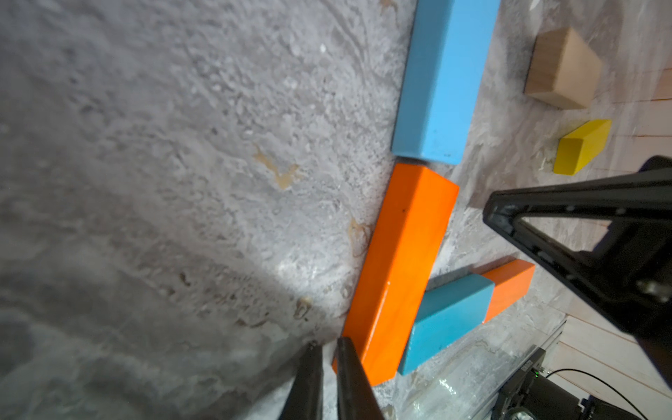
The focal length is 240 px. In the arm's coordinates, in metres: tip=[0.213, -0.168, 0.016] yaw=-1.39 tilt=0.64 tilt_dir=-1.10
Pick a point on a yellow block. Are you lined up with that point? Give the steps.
Yellow block: at (581, 147)
Going straight down, the gripper lands at: (325, 342)
Offset right in the image ≈ 0.240 m
Offset up in the image ≈ 0.068 m
Image right, in the arm's axes = (cos(yaw), sin(yaw)) = (cos(-1.39), sin(-1.39)) = (0.180, -0.984)
Image up, in the arm's axes = (-sin(yaw), cos(yaw)) = (0.984, 0.180)
Move = offset right × image right + offset up × image up = 0.240 × (0.180, -0.984) + 0.068 × (0.984, 0.180) = (0.110, -0.224) m
Goal = tip + move = (0.213, -0.168) + (0.110, -0.224) = (0.323, -0.392) m
Distance to move = √(0.110² + (-0.224)²) = 0.250 m
Lined up (within 0.02 m)? 0.250 ≥ 0.02, so no
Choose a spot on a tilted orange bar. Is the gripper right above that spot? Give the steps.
Tilted orange bar: at (399, 268)
Going straight down, the gripper lands at: (325, 342)
Offset right in the image ≈ 0.025 m
Offset up in the image ≈ 0.031 m
Image right, in the arm's axes = (cos(yaw), sin(yaw)) = (cos(-1.39), sin(-1.39)) = (0.180, -0.984)
Image up, in the arm's axes = (-sin(yaw), cos(yaw)) = (0.984, 0.180)
Move = offset right × image right + offset up × image up = 0.025 × (0.180, -0.984) + 0.031 × (0.984, 0.180) = (0.035, -0.019) m
Goal = tip + move = (0.213, -0.168) + (0.035, -0.019) = (0.248, -0.187) m
Distance to move = √(0.035² + (-0.019)²) = 0.040 m
Lined up (within 0.02 m)? 0.040 ≥ 0.02, so no
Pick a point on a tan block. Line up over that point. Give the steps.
Tan block: at (561, 69)
Going straight down, the gripper lands at: (325, 342)
Offset right in the image ≈ 0.145 m
Offset up in the image ≈ 0.110 m
Image right, in the arm's axes = (cos(yaw), sin(yaw)) = (cos(-1.39), sin(-1.39)) = (0.180, -0.984)
Image up, in the arm's axes = (-sin(yaw), cos(yaw)) = (0.984, 0.180)
Move = offset right × image right + offset up × image up = 0.145 × (0.180, -0.984) + 0.110 × (0.984, 0.180) = (0.134, -0.123) m
Goal = tip + move = (0.213, -0.168) + (0.134, -0.123) = (0.347, -0.291) m
Distance to move = √(0.134² + (-0.123)²) = 0.182 m
Lined up before the move (within 0.02 m)? 0.182 ≥ 0.02, so no
